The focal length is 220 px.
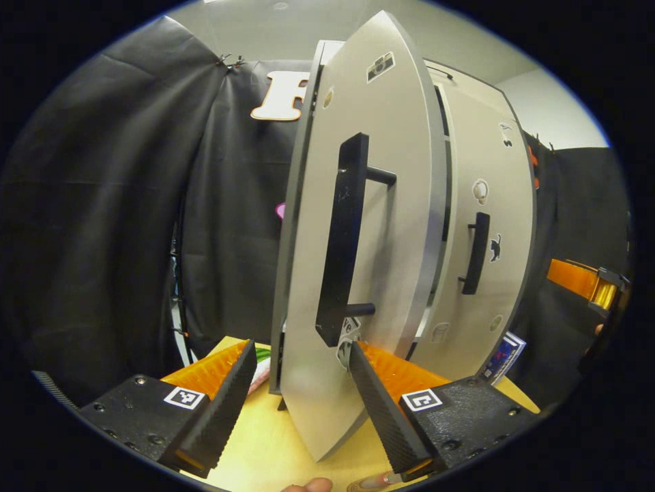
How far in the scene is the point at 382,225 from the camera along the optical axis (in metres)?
0.148

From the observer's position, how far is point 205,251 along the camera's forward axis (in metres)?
0.633

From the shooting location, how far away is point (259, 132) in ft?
2.071

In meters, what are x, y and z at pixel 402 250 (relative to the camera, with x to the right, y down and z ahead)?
(0.046, 0.003, 0.126)

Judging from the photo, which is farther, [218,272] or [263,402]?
[218,272]

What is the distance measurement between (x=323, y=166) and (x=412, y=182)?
0.546 feet

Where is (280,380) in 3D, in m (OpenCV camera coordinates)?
(-0.094, 0.329, 0.380)

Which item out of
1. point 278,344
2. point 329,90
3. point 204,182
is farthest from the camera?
point 204,182

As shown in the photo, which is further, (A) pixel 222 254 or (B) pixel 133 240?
(A) pixel 222 254

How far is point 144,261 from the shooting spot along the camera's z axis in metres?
0.425

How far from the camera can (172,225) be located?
20.84 inches

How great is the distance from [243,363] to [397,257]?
11.8 centimetres

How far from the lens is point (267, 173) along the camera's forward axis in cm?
64.8

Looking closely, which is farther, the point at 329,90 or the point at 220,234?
the point at 220,234

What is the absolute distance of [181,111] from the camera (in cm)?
43.2

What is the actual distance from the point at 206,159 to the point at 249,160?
0.494 feet

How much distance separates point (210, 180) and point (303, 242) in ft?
1.732

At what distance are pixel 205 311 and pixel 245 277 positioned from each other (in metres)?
0.213

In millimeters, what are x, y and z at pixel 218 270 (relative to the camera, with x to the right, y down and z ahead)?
(-373, 94, 679)

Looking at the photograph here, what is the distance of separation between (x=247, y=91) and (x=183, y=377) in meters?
0.983

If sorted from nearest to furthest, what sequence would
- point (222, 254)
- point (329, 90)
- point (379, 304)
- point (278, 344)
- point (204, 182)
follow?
point (379, 304)
point (329, 90)
point (278, 344)
point (204, 182)
point (222, 254)

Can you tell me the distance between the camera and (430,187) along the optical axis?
10.8 cm

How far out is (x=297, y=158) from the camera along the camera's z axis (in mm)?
320
